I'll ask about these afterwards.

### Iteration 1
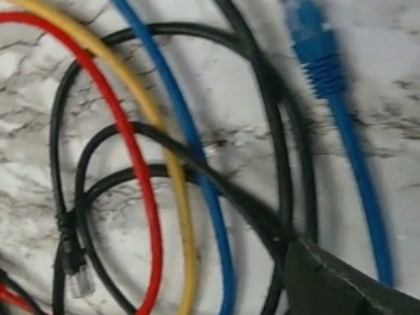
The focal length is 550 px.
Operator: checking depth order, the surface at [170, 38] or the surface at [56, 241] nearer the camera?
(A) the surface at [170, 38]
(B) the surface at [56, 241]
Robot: A
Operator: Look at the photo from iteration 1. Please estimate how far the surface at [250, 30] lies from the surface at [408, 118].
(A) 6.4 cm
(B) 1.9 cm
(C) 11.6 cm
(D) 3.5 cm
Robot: A
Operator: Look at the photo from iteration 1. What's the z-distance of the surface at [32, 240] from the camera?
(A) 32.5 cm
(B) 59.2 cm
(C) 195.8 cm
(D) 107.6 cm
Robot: A

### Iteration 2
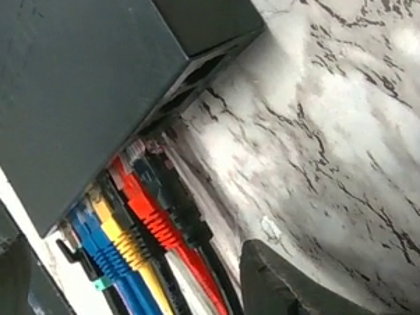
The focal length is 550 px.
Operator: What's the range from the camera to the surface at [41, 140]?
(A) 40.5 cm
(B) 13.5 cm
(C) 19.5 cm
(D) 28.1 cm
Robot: C
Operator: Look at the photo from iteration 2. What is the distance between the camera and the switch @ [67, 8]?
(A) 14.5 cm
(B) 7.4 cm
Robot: A
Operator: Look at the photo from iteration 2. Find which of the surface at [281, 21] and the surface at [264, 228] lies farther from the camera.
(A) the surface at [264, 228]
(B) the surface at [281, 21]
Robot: A
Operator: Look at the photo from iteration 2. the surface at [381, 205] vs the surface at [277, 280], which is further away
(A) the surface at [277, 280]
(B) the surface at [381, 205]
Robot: B
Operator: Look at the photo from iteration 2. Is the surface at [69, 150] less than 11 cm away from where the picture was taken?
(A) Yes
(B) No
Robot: B
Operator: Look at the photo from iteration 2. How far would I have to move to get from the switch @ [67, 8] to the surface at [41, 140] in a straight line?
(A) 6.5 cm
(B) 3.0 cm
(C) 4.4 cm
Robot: A
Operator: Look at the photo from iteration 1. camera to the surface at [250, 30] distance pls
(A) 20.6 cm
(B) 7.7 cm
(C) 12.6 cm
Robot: A
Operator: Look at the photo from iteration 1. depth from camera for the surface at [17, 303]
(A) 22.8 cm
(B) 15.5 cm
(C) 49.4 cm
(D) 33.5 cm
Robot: D
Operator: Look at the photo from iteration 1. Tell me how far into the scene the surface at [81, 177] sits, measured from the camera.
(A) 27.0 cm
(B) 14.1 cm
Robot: A
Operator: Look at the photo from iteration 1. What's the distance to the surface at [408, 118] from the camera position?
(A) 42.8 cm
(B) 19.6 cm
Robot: B
